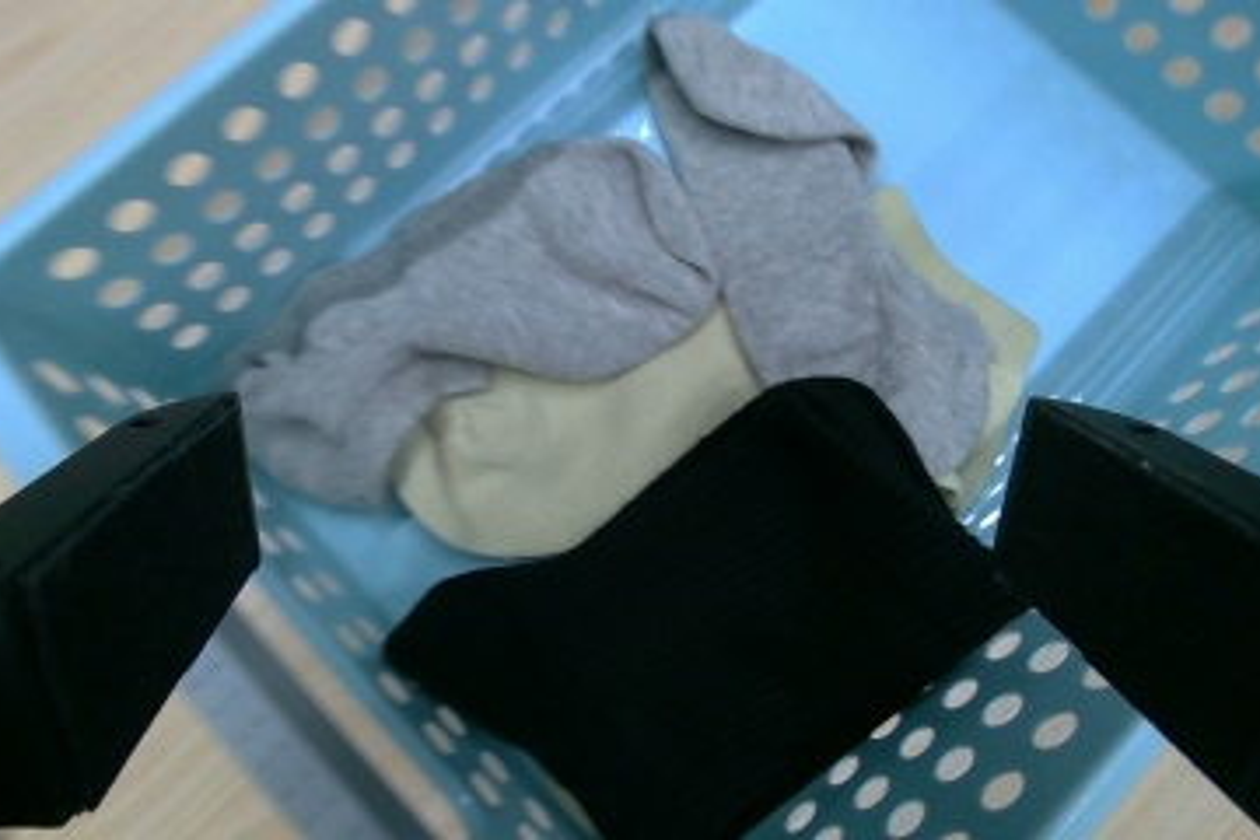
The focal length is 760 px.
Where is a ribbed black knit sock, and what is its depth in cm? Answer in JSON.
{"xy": [691, 656], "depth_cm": 18.3}
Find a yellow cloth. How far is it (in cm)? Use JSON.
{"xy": [530, 456], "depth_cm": 21.1}
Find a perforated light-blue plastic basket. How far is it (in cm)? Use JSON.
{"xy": [1090, 127], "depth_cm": 23.8}
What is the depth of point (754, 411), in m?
0.188
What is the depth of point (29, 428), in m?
0.135
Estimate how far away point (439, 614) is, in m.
0.181
